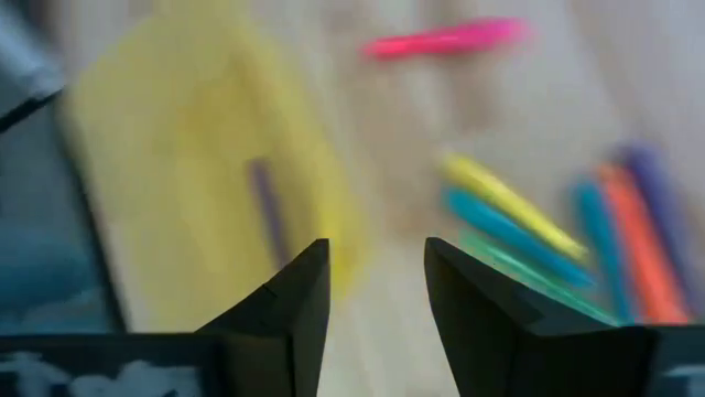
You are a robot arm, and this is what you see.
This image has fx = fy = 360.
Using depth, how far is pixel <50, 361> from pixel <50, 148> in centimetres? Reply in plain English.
Going straight from pixel <50, 361> to pixel <50, 148> covers 37.3 centimetres.
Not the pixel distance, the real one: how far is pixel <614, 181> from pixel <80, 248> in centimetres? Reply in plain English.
The 3D distance between pixel <614, 181> and pixel <80, 248> comes to 39.0 centimetres.
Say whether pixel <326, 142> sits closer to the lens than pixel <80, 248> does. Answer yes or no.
yes
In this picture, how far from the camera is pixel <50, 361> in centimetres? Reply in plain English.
In this image, the depth of pixel <50, 361> is roughly 3.4 centimetres.
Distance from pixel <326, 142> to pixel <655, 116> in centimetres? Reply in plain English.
Straight-line distance, pixel <655, 116> to pixel <326, 142>: 17.8 centimetres.
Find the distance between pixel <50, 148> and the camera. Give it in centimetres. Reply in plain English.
Measured from the camera, pixel <50, 148> is 31.5 centimetres away.
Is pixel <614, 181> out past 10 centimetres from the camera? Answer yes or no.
yes
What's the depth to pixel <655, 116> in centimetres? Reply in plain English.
Relative to the camera, pixel <655, 116> sits at a depth of 17.8 centimetres.
